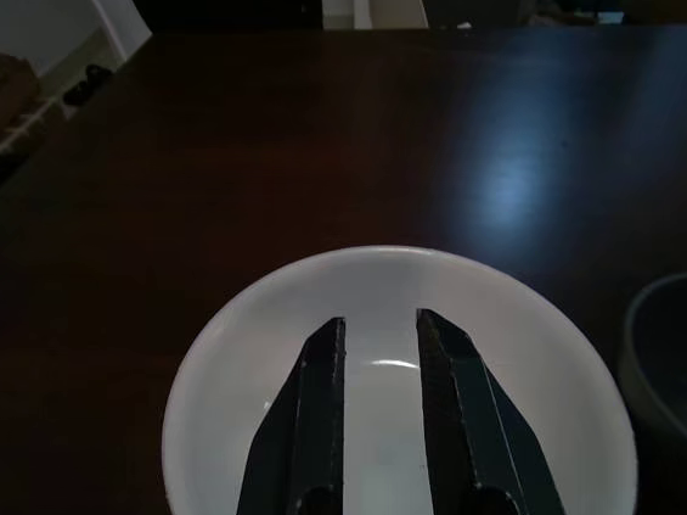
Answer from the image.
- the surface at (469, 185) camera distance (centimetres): 34.9
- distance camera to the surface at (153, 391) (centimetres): 22.8
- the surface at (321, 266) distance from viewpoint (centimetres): 21.8
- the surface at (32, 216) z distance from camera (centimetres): 34.5
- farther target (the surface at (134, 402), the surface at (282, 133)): surface at (282, 133)
